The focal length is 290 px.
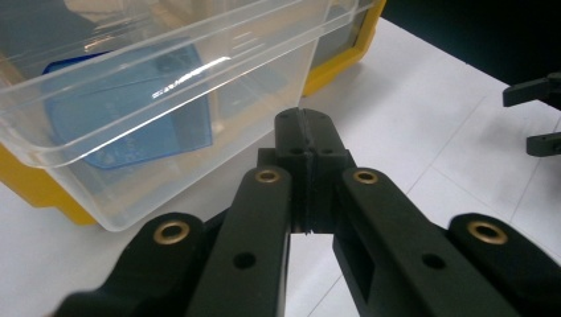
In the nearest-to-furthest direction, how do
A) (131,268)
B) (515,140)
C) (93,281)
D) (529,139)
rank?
(131,268), (93,281), (529,139), (515,140)

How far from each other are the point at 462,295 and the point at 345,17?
1.039 ft

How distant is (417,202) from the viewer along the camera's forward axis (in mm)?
287

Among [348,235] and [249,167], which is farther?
[249,167]

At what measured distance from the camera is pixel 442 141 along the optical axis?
344mm

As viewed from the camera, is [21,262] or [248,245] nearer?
[248,245]

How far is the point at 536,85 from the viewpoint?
0.316m

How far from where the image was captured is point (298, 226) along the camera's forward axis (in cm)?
9.6

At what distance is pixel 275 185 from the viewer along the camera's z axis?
80mm

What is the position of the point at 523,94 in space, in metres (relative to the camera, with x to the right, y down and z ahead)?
(0.279, -0.073, 0.324)

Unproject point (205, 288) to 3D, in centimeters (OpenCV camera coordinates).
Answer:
(-1.3, 2.3, 4.9)

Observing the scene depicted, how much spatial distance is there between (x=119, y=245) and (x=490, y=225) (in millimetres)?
245

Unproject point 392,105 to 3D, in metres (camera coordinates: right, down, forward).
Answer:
(0.148, -0.069, 0.373)

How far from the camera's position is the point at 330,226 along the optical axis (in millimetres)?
95

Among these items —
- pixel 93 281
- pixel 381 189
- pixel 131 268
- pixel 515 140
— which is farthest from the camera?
pixel 515 140

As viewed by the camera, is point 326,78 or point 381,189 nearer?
point 381,189

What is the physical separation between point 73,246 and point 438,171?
1.161 ft

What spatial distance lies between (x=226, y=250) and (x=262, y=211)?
14 millimetres

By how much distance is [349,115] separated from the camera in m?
0.351

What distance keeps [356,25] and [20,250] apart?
1.331ft

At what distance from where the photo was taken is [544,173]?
0.334m

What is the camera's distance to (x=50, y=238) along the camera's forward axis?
0.223 meters

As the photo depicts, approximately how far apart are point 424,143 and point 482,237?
0.308 metres
